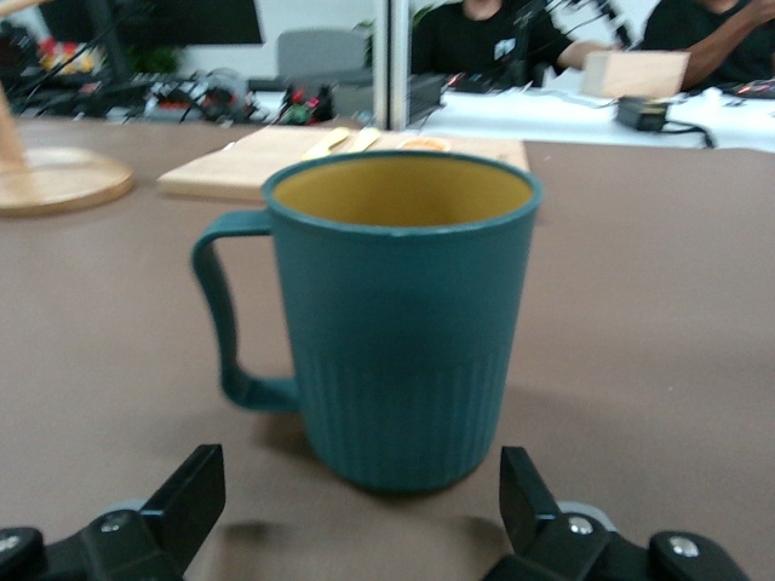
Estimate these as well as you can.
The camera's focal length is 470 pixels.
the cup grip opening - 10.5 centimeters
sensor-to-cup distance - 12.5 centimeters
